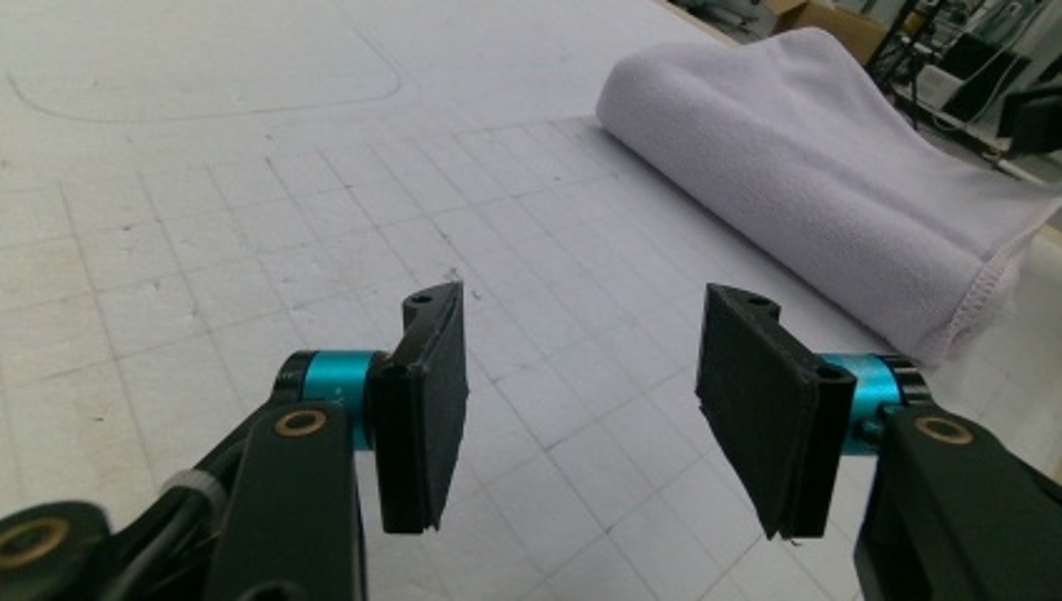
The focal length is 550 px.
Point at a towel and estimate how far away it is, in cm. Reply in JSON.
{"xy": [762, 118], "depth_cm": 24.6}
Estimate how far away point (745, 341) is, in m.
0.084
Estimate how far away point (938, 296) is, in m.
0.196
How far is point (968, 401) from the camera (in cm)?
20.8
